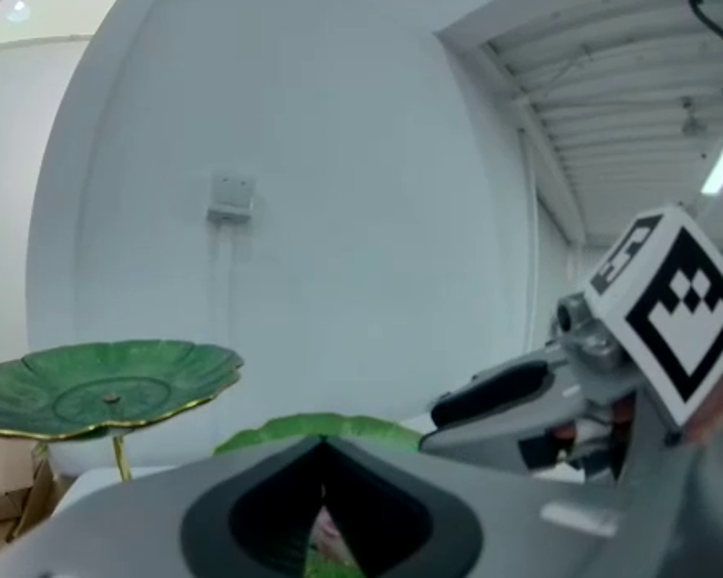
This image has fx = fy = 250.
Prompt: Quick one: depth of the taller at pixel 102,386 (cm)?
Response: 10.4 centimeters.

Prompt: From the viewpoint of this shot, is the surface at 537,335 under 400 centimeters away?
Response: Yes

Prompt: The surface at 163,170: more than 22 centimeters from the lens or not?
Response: Yes

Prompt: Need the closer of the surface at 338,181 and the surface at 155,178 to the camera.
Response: That would be the surface at 155,178.

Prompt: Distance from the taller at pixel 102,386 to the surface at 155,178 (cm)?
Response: They're about 41.3 centimeters apart.

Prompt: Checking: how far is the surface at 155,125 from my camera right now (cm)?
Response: That's 33.2 centimeters.

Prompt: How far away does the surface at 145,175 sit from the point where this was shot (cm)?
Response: 33.0 centimeters, roughly.

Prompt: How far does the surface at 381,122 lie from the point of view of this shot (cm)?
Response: Maybe 70.8 centimeters.

